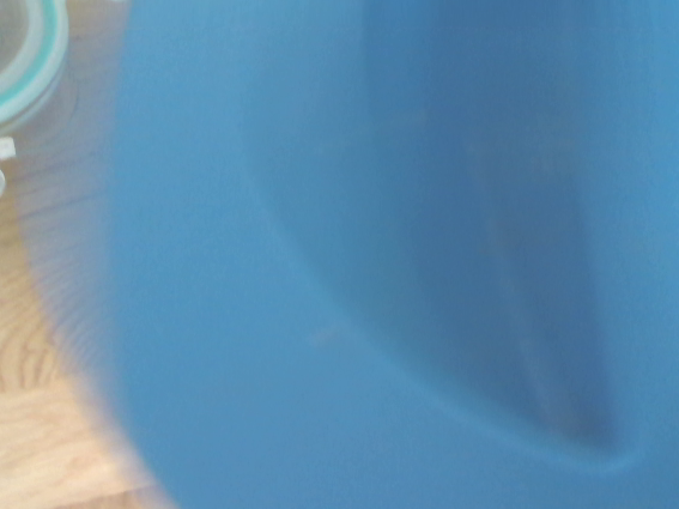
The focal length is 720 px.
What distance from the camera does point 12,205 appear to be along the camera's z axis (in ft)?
1.06

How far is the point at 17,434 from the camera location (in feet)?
1.00

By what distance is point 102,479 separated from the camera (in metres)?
0.30

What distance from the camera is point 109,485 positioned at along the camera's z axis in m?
0.30

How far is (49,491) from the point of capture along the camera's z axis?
30.0 centimetres

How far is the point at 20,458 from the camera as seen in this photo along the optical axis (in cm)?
30.2

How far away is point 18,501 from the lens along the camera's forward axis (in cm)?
30.0
